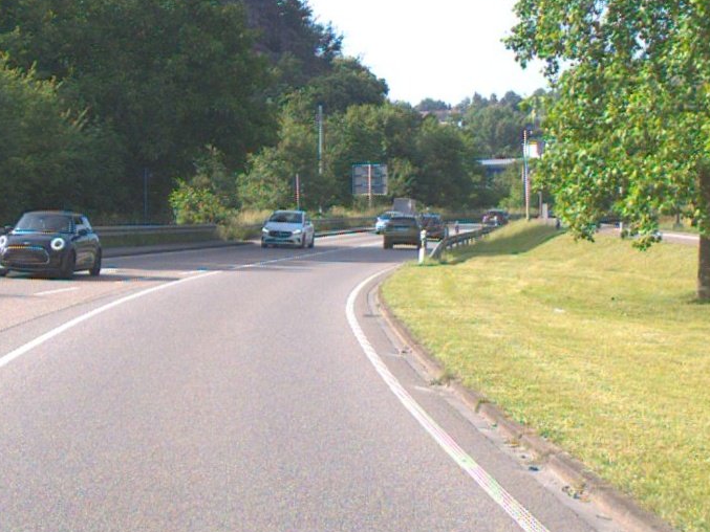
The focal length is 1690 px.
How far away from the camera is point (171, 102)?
2564 inches

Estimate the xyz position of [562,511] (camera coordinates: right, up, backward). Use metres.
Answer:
(1.08, -1.22, -9.04)

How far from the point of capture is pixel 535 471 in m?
10.3

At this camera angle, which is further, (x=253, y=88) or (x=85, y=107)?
(x=253, y=88)

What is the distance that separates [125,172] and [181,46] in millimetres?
5324

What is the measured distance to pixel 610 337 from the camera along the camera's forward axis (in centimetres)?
2142

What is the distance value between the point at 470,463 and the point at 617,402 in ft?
10.0

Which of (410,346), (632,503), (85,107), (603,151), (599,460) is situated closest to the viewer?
(632,503)

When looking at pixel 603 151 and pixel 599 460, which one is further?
pixel 603 151

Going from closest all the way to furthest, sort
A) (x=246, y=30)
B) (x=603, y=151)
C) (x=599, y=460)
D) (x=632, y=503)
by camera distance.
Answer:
1. (x=632, y=503)
2. (x=599, y=460)
3. (x=603, y=151)
4. (x=246, y=30)

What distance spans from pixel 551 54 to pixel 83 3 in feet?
111

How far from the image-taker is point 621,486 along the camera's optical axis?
9335mm

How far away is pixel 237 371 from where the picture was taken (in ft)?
53.8

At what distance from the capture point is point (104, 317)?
78.7ft

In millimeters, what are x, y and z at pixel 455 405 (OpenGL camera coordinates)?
(801, -1081, -13911)

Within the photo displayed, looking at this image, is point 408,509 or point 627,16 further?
point 627,16

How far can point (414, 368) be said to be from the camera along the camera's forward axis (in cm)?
1713

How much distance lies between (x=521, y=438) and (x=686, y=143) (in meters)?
18.1

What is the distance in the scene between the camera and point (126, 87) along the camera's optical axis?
208 feet

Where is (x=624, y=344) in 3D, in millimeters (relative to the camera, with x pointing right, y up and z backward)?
(3164, -875, -20486)

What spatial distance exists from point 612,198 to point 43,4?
36.8 meters

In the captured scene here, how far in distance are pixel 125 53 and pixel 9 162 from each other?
15.3 m

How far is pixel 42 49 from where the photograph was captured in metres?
62.5
